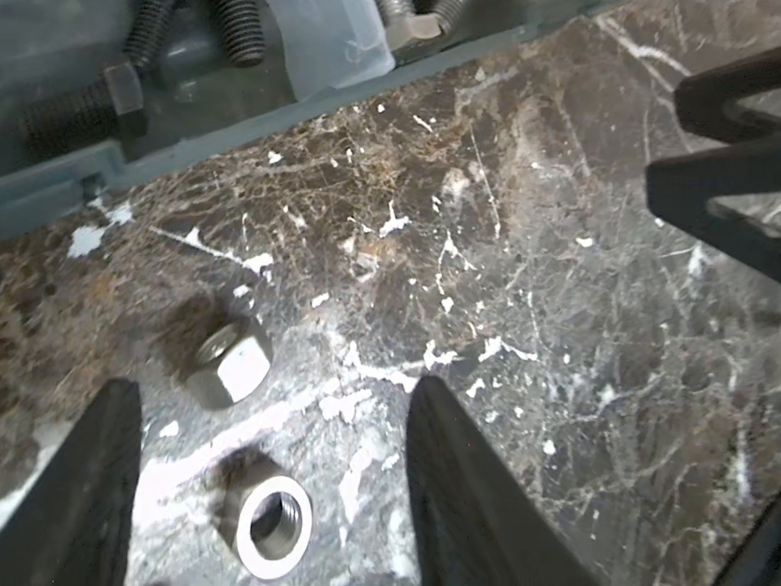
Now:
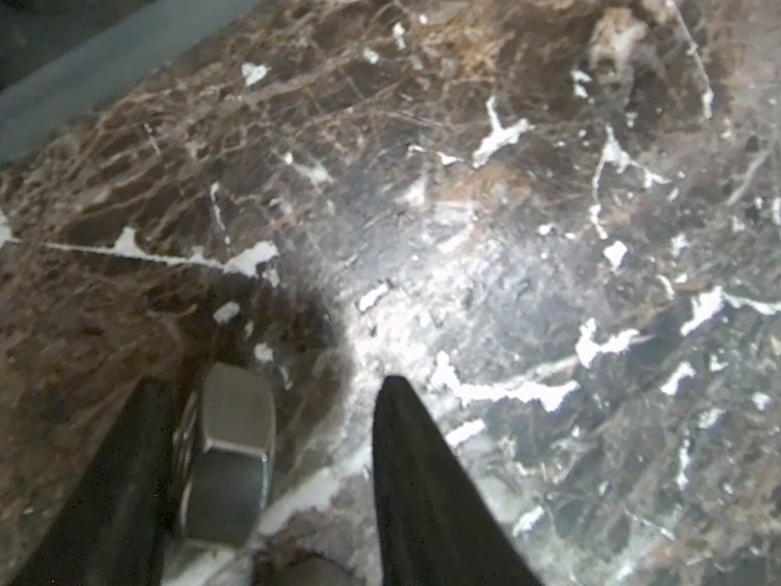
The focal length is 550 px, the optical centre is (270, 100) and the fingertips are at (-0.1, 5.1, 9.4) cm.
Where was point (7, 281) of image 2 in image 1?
[124, 244]
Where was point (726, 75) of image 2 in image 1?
[507, 217]
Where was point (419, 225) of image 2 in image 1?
[349, 263]
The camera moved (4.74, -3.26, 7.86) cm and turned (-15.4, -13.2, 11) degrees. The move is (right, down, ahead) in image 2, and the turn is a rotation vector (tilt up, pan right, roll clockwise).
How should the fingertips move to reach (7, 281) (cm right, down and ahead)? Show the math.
Match in image 1: (124, 244)
Lens distortion: small
Corrected for the turn = (124, 244) rotated by (15.4, 13.2, -11) degrees = (271, 103)
Shift in x = 271 − 7 = 264 px
Pixels from centre = 271 − 270 = 1 px
Depth = (focal length × move right − pixels from centre × move ahead) / shift = (550 × 4.74 − 1 × 7.86) / 264 = (2607 − 7.86) / 264 = 2599.14 / 264 = 9.8 cm
Right of the camera ≈ -4.7 cm
Down from the camera ≈ 3.0 cm
Offset = (right, down, depth) − fingertips = (-4.7, 3.0, 9.8) − (-0.1, 5.1, 9.4) = (-4.6, -2.1, 0.4) cm
Would closing now pinch that exact spot? maybe
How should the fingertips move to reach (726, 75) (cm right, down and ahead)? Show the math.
Match in image 1: (507, 217)
Lens distortion: small, but non-square pixels can throw off triangulation
Estimated depth ≈ 12.7 cm
Right of the camera = (x − centre x) × depth / focal length = (726 − 270) × 12.7 / 550 = 10.5 cm
Down from the camera = (y − centre y) × depth / focal length = (75 − 100) × 12.7 / 550 = -0.6 cm
Offset = (right, down, depth) − fingertips = (10.5, -0.6, 12.7) − (-0.1, 5.1, 9.4) = (10.6, -5.7, 3.3) cm
Would closing now pinch that exact spot? no
